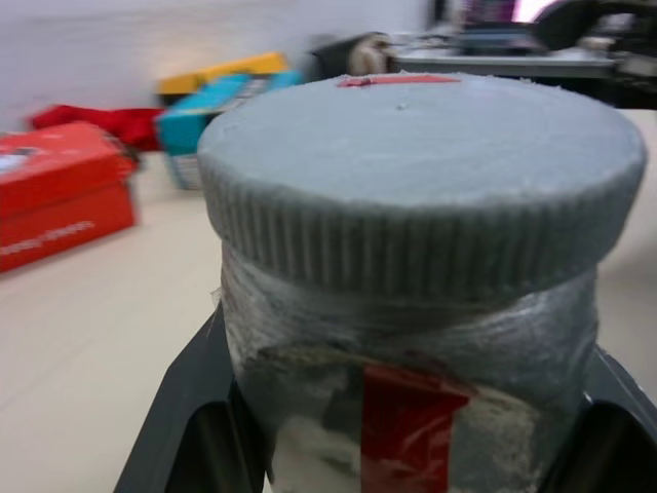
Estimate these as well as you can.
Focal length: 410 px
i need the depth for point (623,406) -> Approx. 0.059 m
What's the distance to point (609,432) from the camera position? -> Approx. 0.060 m
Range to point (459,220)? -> Approx. 0.044 m
